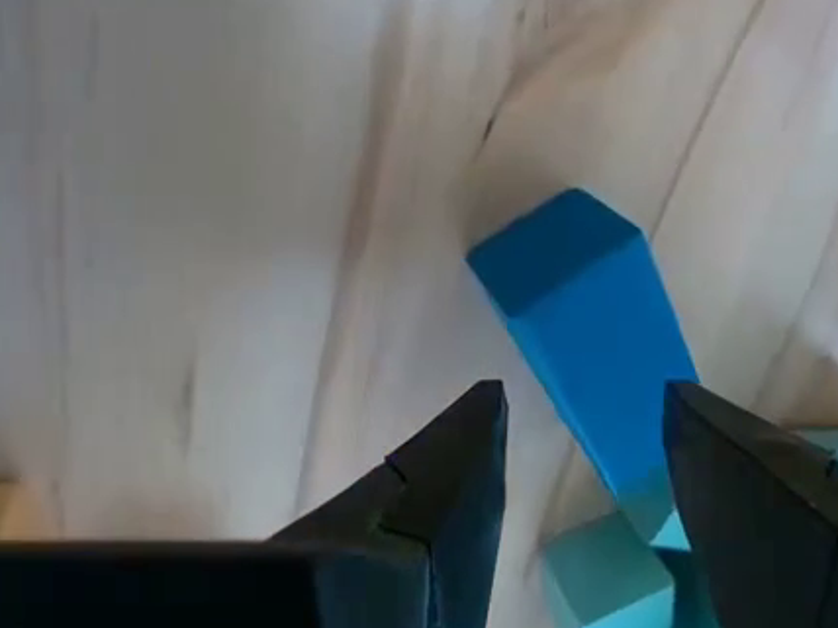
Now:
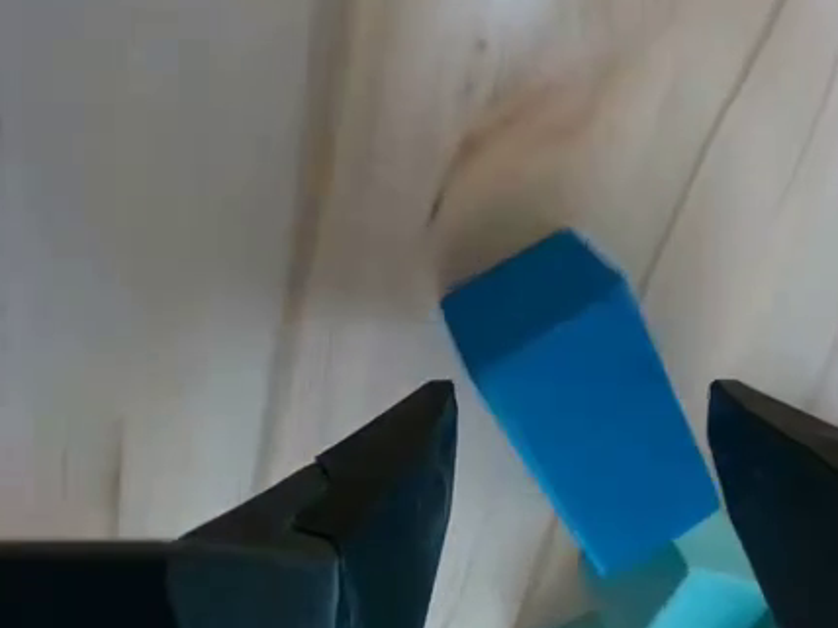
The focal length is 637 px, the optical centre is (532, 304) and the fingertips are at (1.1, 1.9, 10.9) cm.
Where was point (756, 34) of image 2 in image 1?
out of view
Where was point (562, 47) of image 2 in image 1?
out of view
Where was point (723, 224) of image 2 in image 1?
[729, 158]
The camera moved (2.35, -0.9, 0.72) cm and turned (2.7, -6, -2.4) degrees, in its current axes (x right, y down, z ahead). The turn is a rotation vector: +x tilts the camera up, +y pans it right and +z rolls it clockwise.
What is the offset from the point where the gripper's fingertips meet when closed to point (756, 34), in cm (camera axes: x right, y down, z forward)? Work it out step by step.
Match in image 1: out of view, so can't triangulate
Depth: about 12.5 cm
Right of the camera = (x - centre x) * depth / focal length = (756 - 532) * 12.5 / 637 = 4.4 cm
Down from the camera = (y - centre y) * depth / focal length = (34 - 304) * 12.5 / 637 = -5.3 cm
From the fingertips = (right, down, depth) - fingertips = (4.4, -5.3, 12.5) - (1.1, 1.9, 10.9) = (3.3, -7.2, 1.6) cm
Would closing now pinch that exact spot? no
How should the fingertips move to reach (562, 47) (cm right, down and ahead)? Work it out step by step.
Match in image 1: out of view, so can't triangulate
Depth: about 11.5 cm
Right of the camera = (x - centre x) * depth / focal length = (562 - 532) * 11.5 / 637 = 0.5 cm
Down from the camera = (y - centre y) * depth / focal length = (47 - 304) * 11.5 / 637 = -4.6 cm
From the fingertips = (right, down, depth) - fingertips = (0.5, -4.6, 11.5) - (1.1, 1.9, 10.9) = (-0.6, -6.5, 0.6) cm
Would closing now pinch that exact spot? no
